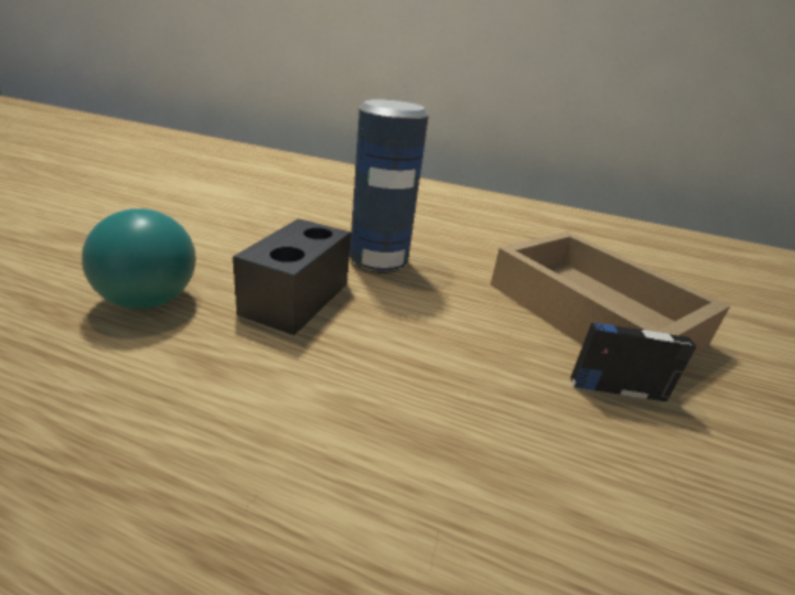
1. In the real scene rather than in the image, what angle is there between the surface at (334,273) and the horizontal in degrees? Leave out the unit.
90
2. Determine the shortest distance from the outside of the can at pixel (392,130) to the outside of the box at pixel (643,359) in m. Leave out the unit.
0.157
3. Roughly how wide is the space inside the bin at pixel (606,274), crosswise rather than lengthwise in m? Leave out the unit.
0.073
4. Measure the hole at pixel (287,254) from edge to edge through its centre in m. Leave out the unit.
0.023
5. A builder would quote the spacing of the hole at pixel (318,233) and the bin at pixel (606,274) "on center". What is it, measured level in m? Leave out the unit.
0.219
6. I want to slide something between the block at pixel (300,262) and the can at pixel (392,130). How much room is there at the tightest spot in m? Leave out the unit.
0.023
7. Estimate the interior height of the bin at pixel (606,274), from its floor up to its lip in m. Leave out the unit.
0.027
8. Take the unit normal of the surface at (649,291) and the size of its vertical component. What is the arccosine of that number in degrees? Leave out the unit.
90
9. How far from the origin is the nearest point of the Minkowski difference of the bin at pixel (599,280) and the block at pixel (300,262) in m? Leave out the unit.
0.122
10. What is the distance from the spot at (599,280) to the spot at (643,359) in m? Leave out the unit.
0.136
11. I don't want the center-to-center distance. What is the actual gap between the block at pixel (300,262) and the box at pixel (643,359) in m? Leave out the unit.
0.172
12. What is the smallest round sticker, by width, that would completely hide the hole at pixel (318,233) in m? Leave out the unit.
0.022
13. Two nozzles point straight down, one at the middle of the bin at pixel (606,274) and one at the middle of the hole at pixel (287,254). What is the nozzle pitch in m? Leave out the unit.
0.237
